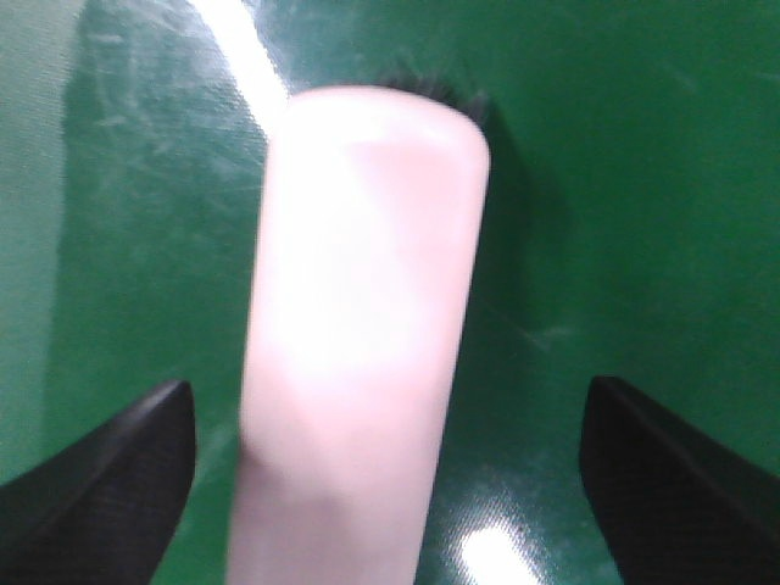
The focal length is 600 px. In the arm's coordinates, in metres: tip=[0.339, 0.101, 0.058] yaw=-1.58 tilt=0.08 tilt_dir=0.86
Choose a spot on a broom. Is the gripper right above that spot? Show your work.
Broom: at (360, 343)
Spot straight below the gripper: (389, 425)
Gap right in the image ≈ -0.005 m
Gap up in the image ≈ 0.022 m
Image right, in the arm's axes = (cos(yaw), sin(yaw)) = (cos(-1.58), sin(-1.58)) = (-0.009, -1.000)
Image up, in the arm's axes = (-sin(yaw), cos(yaw)) = (1.000, -0.009)
Move = gap right · image right + gap up · image up = -0.005 · (-0.009, -1.000) + 0.022 · (1.000, -0.009) = (0.022, 0.005) m
New position = tip + move = (0.339, 0.101) + (0.022, 0.005) = (0.361, 0.106) m
Distance to move = √(0.022² + 0.005²) = 0.023 m
Lined up (within 0.02 m)? 0.023 ≥ 0.02, so no
